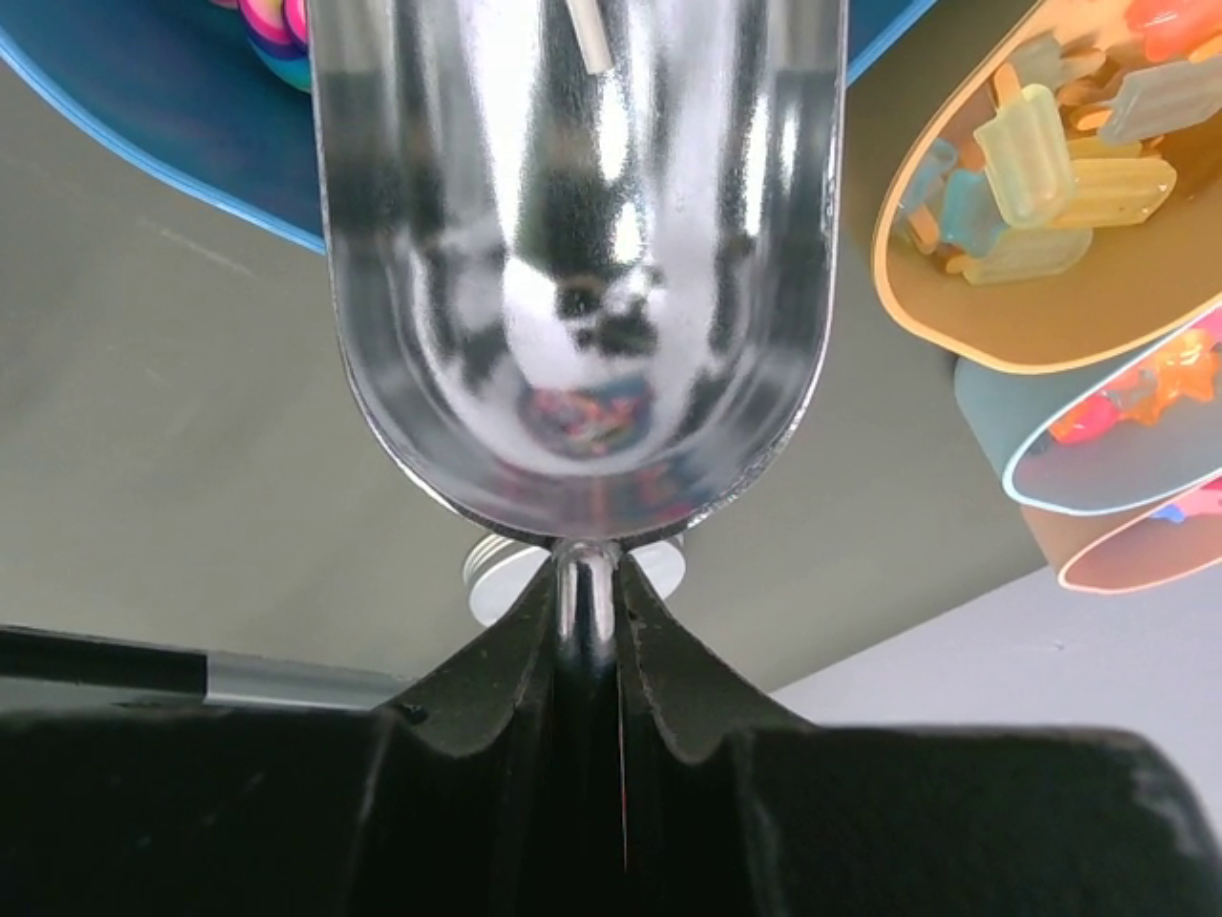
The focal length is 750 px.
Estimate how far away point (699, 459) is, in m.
0.104
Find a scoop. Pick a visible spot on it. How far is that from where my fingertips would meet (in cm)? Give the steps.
Where the fingertips would meet: pixel (592, 566), depth ≈ 14.9 cm
Scoop: pixel (583, 258), depth ≈ 9.9 cm
Ahead = object depth - fingertip depth = 9.9 - 14.9 = -5.0 cm
Right of the fingertips ≈ 0.0 cm
Down from the fingertips ≈ -4.7 cm
Total distance = √(ahead² + right² + down²) = √((-5.0)² + 0.0² + (-4.7)²) = 6.9 cm
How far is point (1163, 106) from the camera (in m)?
0.158
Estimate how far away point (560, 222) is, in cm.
9.7
